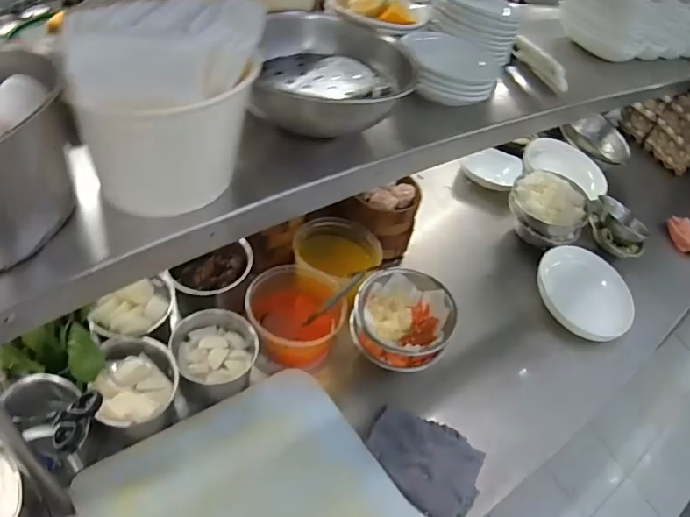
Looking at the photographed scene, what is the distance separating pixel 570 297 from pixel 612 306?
9.3 cm

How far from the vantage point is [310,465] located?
687mm

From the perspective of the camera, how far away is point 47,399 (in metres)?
0.634

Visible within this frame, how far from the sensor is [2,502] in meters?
0.529

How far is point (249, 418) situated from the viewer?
2.350ft

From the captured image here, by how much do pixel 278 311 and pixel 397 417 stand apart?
245 millimetres

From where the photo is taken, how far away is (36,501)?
1.884ft

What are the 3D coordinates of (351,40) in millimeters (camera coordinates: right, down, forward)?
(12, -205, 477)

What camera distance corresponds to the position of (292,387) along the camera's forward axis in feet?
2.506

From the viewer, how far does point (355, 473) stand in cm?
69.6

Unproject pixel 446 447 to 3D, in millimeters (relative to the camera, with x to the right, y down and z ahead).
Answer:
(159, 277, 766)

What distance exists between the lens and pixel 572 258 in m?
1.019

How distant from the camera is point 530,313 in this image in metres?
1.001

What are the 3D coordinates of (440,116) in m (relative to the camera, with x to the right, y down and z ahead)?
(0.113, -0.165, 0.603)
